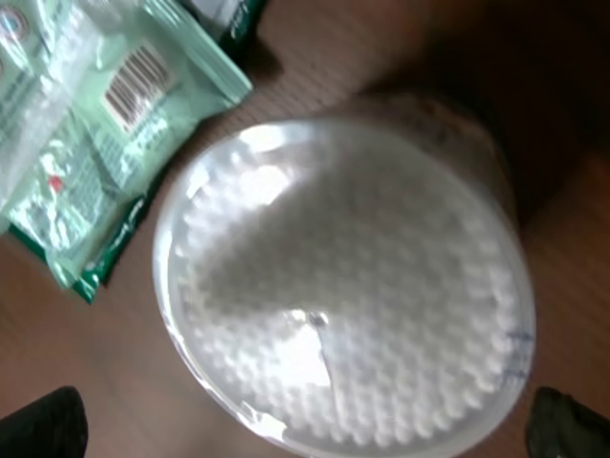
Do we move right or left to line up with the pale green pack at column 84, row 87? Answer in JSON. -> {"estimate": "left"}
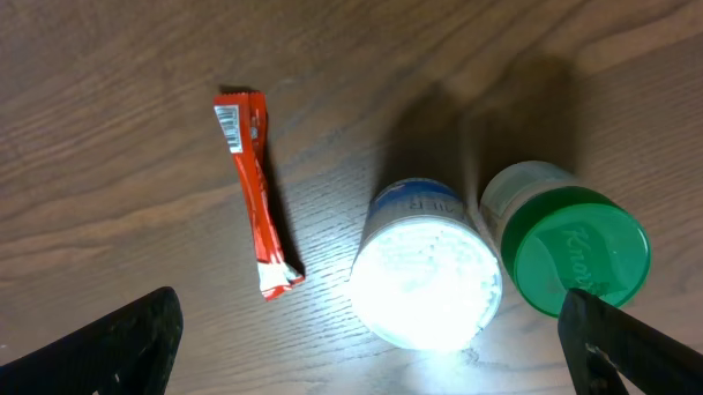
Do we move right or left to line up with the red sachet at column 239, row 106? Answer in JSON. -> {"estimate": "left"}
